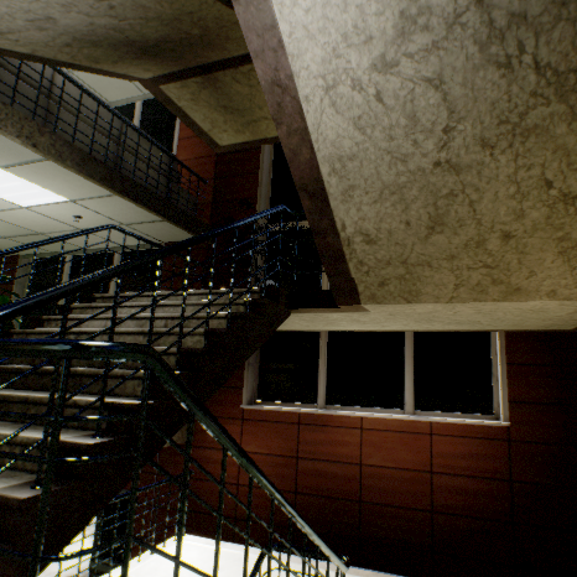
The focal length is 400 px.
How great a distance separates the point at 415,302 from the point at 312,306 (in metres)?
1.08

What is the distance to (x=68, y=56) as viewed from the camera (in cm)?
471

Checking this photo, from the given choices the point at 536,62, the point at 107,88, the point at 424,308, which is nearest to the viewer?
the point at 536,62

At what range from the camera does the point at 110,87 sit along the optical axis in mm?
9062

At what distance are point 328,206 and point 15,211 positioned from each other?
609 centimetres

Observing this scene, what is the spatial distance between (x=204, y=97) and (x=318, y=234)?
14.1ft

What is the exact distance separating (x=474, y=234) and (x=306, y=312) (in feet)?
6.82

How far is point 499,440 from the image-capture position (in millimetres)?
4999

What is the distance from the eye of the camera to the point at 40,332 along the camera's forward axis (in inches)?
160

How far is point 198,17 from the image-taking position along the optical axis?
401 centimetres

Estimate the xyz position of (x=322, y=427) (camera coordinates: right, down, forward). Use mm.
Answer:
(553, 2142, 6025)

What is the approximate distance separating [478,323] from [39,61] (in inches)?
232

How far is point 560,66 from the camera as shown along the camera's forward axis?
1991 millimetres

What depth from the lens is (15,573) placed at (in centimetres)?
172

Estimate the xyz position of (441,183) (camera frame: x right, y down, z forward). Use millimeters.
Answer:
(1068, -722, 2655)

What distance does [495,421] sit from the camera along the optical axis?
5.06 metres

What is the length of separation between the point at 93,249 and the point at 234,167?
3.57 meters

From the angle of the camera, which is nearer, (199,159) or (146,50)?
(146,50)

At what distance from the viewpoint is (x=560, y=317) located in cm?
388

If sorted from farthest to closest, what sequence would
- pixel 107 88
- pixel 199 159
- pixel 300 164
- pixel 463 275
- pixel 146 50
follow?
pixel 107 88 > pixel 199 159 > pixel 146 50 > pixel 463 275 > pixel 300 164

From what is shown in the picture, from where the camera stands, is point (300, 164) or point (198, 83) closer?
point (300, 164)

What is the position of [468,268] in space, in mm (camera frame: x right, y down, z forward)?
(1479, -164, 3096)

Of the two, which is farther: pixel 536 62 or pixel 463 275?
pixel 463 275
